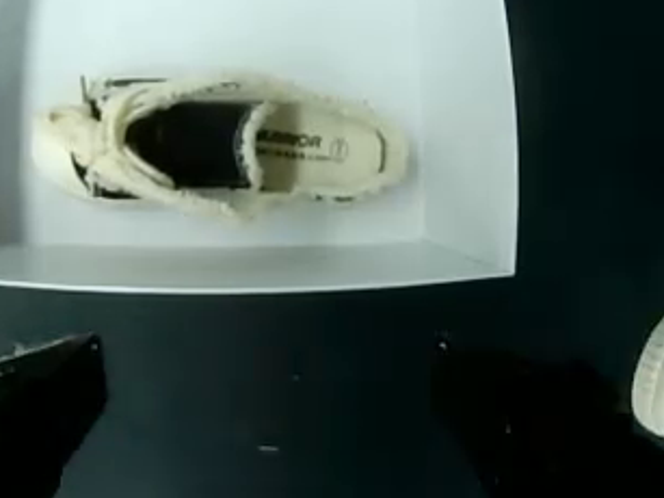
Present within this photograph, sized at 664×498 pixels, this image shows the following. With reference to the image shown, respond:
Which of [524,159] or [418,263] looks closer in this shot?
[418,263]

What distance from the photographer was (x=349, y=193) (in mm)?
300

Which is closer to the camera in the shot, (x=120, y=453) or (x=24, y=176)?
(x=24, y=176)

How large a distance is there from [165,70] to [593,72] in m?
0.391

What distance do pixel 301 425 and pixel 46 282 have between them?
249 millimetres

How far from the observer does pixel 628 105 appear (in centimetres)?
37.9

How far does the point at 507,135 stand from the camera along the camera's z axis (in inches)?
8.62

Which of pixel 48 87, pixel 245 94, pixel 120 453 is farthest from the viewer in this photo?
pixel 120 453

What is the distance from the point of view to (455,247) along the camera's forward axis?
0.295 meters

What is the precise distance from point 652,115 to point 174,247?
0.487 metres

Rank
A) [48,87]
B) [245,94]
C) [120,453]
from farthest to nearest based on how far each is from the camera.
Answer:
[120,453]
[48,87]
[245,94]

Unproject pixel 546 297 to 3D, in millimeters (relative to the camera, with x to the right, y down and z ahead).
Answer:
(198, 49, 388)

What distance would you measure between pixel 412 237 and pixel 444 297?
0.060 meters

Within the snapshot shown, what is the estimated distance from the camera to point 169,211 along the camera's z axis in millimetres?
328

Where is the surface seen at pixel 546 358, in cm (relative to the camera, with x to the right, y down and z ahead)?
(20.7, 10.9, 39.8)

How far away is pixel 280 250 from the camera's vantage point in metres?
0.327

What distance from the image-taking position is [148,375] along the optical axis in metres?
0.346

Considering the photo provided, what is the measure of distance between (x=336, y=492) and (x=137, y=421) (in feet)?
0.627

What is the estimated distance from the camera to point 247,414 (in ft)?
1.189

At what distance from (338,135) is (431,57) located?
9.4cm

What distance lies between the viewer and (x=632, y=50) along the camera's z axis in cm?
37.3

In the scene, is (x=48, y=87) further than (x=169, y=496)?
No

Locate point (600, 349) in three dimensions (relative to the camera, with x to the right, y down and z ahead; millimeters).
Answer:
(280, 112, 409)
